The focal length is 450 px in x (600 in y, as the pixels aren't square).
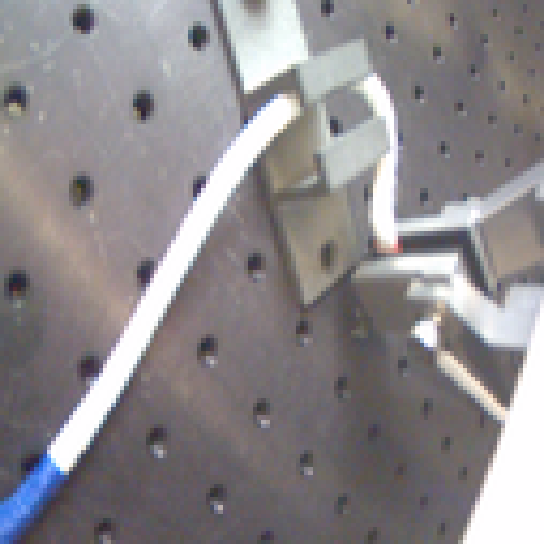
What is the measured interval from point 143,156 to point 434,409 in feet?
0.484

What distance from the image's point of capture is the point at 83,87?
0.342 feet

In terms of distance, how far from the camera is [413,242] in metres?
0.127

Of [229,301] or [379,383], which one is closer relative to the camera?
[229,301]

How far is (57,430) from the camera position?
10.1cm

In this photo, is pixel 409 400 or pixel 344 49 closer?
pixel 344 49

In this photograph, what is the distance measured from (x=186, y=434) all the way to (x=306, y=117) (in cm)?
8.2

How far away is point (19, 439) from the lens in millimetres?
95

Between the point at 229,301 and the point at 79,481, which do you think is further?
the point at 229,301

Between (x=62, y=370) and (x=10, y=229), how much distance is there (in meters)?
0.029

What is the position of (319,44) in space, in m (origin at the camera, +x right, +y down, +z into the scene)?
(0.016, -0.060, 0.149)

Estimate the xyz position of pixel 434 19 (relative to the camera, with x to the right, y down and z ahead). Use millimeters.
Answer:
(77, -90, 191)

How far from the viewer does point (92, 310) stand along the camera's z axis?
107mm

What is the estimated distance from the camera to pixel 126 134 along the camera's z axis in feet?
0.366

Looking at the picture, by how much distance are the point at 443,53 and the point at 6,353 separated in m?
0.199

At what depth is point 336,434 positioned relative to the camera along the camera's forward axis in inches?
6.07

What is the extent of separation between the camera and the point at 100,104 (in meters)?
0.107

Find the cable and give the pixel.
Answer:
[182, 233]

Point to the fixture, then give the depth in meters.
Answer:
(323, 177), 0.116 meters
